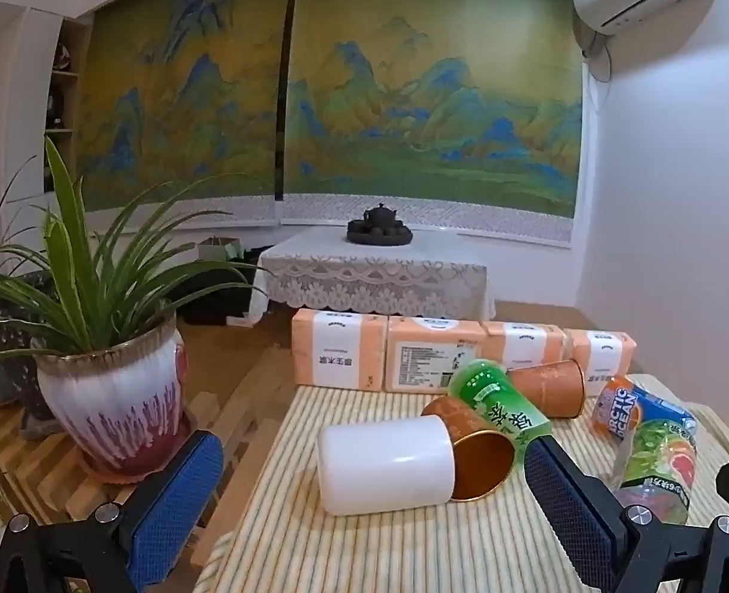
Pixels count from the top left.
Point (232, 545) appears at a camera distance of 8.5 in.
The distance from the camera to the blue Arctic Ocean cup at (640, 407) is 12.0 in.
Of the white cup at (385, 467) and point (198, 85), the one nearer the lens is the white cup at (385, 467).
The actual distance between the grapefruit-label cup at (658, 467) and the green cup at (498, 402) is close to 6.6 in.
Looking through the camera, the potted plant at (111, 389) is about 9.2 in away.
